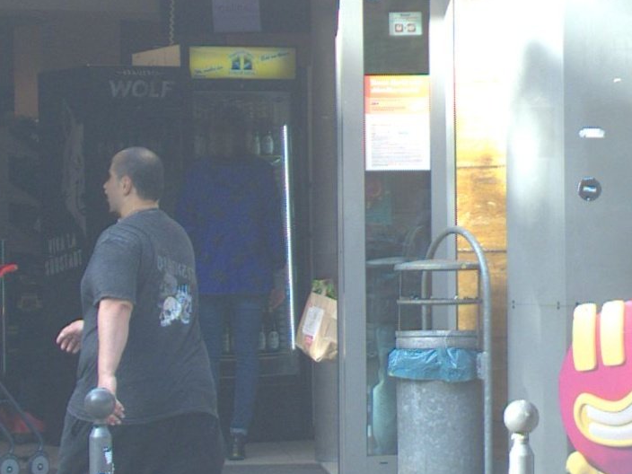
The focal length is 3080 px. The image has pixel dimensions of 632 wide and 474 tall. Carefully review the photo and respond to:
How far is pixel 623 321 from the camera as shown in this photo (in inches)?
493

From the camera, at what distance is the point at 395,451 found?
13815 millimetres

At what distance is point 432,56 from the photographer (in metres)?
13.7

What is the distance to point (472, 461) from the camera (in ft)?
43.1

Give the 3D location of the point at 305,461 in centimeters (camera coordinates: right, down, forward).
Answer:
(-5, 112, 1542)

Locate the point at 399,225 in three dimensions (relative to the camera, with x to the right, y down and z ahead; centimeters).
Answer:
(37, -5, 1379)

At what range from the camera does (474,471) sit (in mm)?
13057

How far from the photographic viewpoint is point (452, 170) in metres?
13.8

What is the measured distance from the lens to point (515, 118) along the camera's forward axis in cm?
1344

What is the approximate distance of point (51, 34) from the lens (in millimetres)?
22698

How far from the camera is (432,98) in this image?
45.2 ft

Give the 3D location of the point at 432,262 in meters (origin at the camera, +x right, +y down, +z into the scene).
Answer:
(0.52, 0.12, 13.82)
